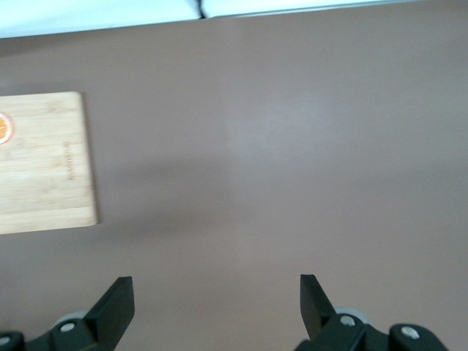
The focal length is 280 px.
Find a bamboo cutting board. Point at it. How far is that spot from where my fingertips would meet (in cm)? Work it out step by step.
Where the fingertips would meet: at (217, 279), depth ≈ 16.4 cm
Bamboo cutting board: at (46, 184), depth ≈ 50.3 cm
Ahead = object depth − fingertip depth = 50.3 − 16.4 = 33.9 cm
Right of the fingertips ≈ -32.9 cm
Down from the fingertips ≈ -4.5 cm
Total distance = √(ahead² + right² + down²) = √(33.9² + (-32.9)² + (-4.5)²) = 47.5 cm
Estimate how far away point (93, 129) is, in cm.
51.1
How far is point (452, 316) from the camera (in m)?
0.574
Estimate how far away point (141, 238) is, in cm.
53.3
